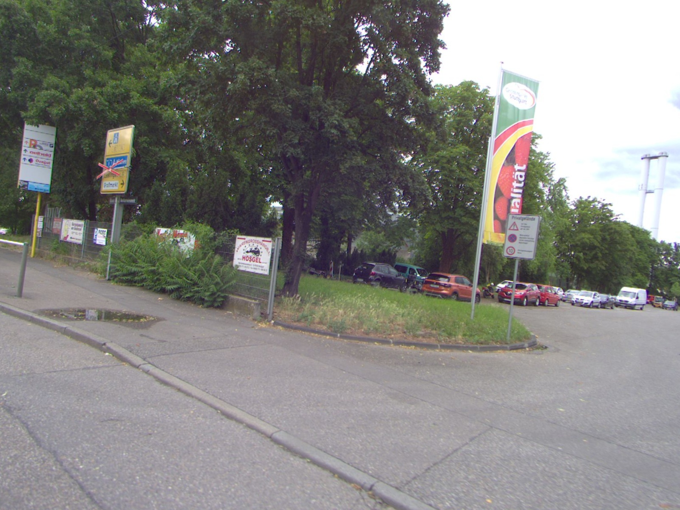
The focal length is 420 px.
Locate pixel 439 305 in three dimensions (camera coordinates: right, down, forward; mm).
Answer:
(3644, 1775, 15337)

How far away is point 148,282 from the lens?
1022cm

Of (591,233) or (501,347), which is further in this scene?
(591,233)

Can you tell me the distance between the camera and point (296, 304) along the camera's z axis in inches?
354

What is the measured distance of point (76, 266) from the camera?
1339cm

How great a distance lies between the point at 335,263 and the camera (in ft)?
101

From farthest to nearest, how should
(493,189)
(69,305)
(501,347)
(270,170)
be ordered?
1. (270,170)
2. (493,189)
3. (501,347)
4. (69,305)

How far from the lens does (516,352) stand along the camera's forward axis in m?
9.15

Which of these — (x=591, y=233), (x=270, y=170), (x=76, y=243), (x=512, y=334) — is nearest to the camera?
(x=512, y=334)

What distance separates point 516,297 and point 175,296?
25195 mm

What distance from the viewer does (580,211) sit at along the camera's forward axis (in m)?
71.1

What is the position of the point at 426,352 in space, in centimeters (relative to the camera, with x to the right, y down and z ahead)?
(160, 173, 772)

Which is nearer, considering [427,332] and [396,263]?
[427,332]

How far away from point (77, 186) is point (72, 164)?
0.98 meters

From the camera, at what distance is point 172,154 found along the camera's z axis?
15.6 m

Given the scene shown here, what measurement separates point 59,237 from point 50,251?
3.21 feet

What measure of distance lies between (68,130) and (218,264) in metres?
11.4

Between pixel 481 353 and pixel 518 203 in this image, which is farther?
pixel 518 203

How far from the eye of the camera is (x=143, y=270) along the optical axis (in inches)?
398

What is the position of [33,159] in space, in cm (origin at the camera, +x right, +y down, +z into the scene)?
(-1193, -358, 1629)

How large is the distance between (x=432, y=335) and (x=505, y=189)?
6.71 meters

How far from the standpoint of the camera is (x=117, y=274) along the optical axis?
36.5 feet

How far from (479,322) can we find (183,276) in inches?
316
